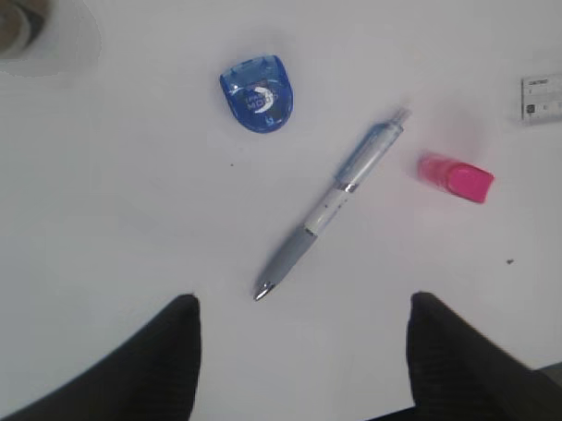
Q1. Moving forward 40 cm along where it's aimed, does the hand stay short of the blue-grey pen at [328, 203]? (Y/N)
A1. N

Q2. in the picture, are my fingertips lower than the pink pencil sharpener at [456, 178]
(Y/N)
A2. Y.

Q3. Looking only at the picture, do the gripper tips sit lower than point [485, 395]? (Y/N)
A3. N.

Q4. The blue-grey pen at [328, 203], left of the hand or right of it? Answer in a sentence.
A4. The side of the gripper that the blue-grey pen at [328, 203] is on is the right.

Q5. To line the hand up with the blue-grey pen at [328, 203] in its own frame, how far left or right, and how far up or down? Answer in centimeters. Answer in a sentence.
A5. To center the blue-grey pen at [328, 203] on the tool axis, the gripper moves 1.6 cm right and 2.5 cm down.

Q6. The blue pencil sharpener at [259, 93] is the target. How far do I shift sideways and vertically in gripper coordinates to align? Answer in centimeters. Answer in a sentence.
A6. The sideways and vertical offset from the gripper's axis to the blue pencil sharpener at [259, 93] is 2.4 cm left and 4.1 cm up.

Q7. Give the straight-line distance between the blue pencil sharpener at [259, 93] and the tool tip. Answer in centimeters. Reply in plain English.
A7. Straight-line range from the fingertips to the blue pencil sharpener at [259, 93]: 15.8 cm.

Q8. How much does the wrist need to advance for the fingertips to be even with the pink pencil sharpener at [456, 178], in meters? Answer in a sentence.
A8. The forward offset of the pink pencil sharpener at [456, 178] from the gripper's fingertips along the gripper's pointing direction is 0.144 m.

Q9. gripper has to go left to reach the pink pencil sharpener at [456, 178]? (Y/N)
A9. N

